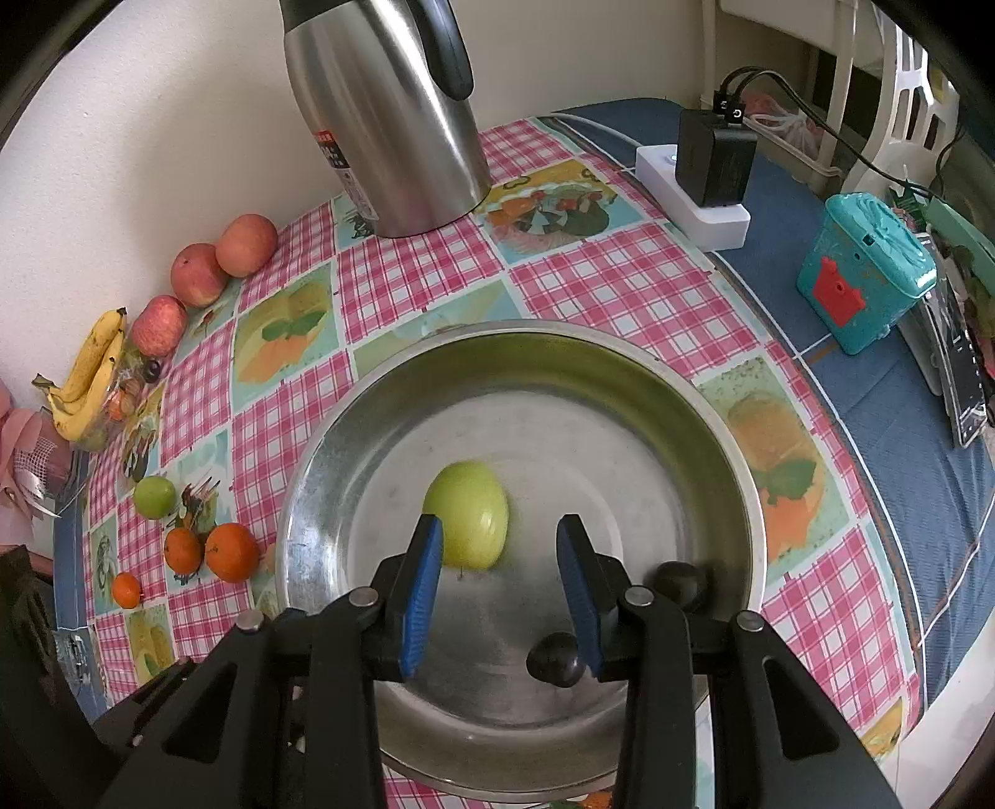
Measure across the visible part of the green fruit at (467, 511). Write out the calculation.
True span ≈ 4.9 cm
Edge pixels: (449, 465), (489, 567)
Span in pixels = sqrt((489 - 449)^2 + (567 - 465)^2) = 110 px
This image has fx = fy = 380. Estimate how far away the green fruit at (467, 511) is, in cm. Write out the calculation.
Distance from the camera = focal length * true span / span in pixels = 380 * 4.9 / 110 = 16.9 cm
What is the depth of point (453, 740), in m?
0.139
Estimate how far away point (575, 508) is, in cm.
18.1
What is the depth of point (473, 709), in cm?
15.1
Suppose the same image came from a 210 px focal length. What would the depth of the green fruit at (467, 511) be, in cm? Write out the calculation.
Distance from the camera = focal length * true span / span in pixels = 210 * 4.9 / 110 = 9.4 cm
